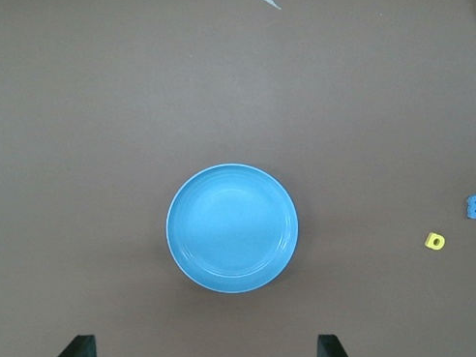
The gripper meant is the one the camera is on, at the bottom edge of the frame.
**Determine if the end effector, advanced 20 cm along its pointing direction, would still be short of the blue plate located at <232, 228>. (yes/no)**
Yes

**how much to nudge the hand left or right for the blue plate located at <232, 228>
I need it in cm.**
Right 1.2 cm

